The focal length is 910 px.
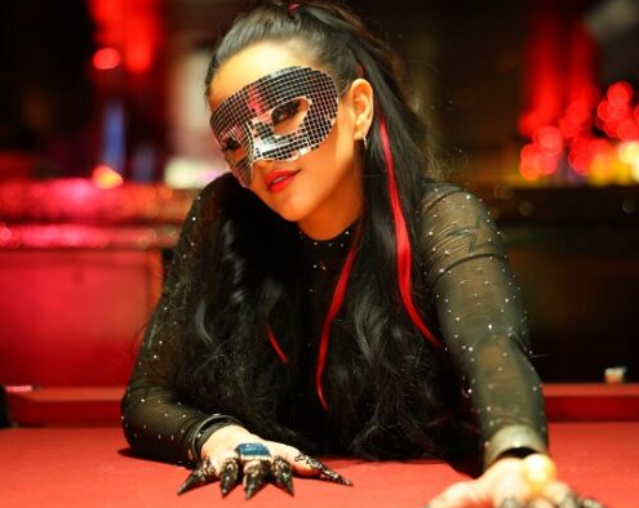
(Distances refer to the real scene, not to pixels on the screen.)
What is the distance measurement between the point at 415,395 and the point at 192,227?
0.65 meters

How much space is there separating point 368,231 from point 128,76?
8.36 meters

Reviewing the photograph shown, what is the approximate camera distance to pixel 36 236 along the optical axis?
4.05 m

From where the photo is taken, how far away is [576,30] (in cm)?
927

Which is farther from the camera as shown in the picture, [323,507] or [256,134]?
[256,134]

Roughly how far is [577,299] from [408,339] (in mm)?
2617

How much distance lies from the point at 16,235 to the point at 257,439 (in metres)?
2.70

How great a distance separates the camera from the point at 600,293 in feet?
13.7

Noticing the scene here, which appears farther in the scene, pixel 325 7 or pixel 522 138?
pixel 522 138

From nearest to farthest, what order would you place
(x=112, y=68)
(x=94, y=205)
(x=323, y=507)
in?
(x=323, y=507) → (x=94, y=205) → (x=112, y=68)

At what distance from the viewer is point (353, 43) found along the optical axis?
1871 millimetres

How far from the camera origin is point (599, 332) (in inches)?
166

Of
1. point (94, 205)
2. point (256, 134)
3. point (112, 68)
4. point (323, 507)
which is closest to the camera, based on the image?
point (323, 507)

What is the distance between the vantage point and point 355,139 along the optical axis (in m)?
1.82

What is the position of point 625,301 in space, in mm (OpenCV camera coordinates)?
(1440, 222, 4215)

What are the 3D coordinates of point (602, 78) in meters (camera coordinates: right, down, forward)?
(3.22, -2.01, 10.20)

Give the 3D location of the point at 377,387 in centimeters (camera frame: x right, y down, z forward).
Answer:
(12, 26, 179)

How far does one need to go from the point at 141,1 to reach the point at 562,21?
4138 millimetres

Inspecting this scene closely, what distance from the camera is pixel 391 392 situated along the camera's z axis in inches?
70.1

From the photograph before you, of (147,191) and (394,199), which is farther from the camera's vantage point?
(147,191)

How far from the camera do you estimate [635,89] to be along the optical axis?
9.91 m

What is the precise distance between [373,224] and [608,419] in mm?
836

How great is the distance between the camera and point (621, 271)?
165 inches
